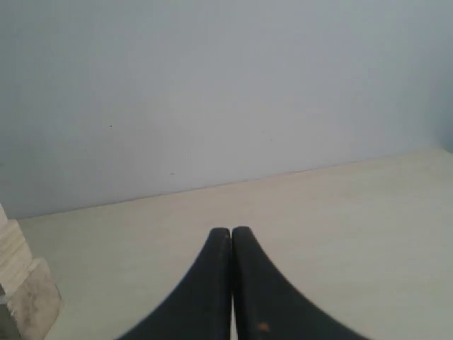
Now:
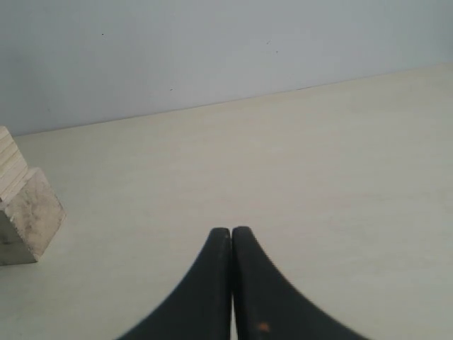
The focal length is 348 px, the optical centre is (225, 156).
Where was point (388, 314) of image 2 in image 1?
out of view
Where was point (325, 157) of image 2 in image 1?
[319, 243]
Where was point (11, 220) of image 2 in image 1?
[12, 314]
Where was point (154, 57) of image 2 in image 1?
[156, 145]
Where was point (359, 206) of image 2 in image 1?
[353, 297]
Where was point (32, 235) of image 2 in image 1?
[29, 328]
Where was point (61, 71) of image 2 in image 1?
[68, 157]
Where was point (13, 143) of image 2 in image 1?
[21, 235]
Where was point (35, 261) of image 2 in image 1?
out of view
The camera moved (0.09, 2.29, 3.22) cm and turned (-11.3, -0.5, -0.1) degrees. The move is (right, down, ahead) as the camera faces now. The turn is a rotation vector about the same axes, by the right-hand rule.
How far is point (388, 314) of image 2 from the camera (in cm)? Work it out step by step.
Match in image 1: out of view, so can't triangulate
Depth by eye: about 28.3 cm
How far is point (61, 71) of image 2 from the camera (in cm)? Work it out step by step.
Match in image 1: (68, 157)
Lens distortion: small
Without the rotation = (68, 157) rotated by (11.3, 0.5, 0.1) degrees = (69, 87)
Disparity in y = 87 - 71 = 16 px
Pixels from centre = 87 - 156 = -69 px
Depth = (focal length * move down - pixels from centre * move ahead) / disparity = (348 * 2.29 - (-69) * 3.22) / 16 = (796.92 - (-222.18)) / 16 = 1019.1 / 16 = 63.7 cm
